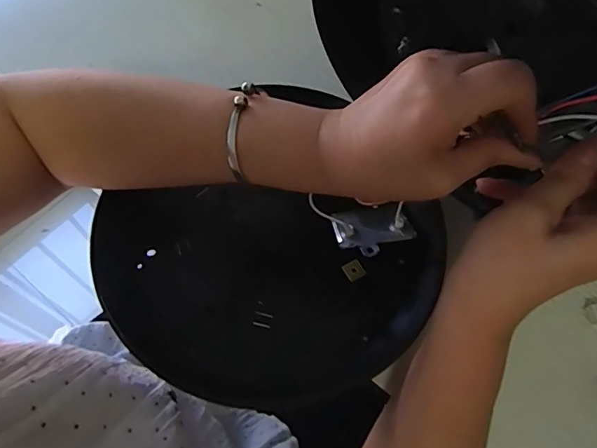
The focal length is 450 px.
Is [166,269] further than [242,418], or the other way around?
[242,418]

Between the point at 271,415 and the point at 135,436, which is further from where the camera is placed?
the point at 271,415

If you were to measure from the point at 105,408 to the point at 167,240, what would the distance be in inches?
5.26

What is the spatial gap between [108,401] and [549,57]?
319 millimetres

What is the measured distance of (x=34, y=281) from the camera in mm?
1342

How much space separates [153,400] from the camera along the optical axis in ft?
0.99

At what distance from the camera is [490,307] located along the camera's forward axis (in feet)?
0.77

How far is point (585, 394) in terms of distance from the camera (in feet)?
1.12

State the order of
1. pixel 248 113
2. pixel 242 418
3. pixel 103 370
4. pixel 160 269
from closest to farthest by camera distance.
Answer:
pixel 248 113, pixel 103 370, pixel 160 269, pixel 242 418

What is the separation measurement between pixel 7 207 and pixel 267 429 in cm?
36.7

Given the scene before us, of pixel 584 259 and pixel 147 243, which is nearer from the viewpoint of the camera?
pixel 584 259

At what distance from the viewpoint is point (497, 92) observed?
0.20 metres

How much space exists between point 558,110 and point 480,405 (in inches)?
6.53

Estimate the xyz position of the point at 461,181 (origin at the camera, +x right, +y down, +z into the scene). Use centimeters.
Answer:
(8.4, -2.2, 23.3)

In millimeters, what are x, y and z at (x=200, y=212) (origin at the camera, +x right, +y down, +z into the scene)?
(-81, -10, 377)

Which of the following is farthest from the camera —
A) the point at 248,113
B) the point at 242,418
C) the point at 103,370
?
the point at 242,418

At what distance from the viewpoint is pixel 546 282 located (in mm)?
223

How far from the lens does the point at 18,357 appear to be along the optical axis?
264mm

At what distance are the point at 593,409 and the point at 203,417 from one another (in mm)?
302

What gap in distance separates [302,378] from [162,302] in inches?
4.62

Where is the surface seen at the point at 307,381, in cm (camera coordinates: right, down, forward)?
(0.6, 10.6, 30.7)

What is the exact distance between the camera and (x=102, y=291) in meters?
0.31

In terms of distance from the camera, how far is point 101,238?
331mm
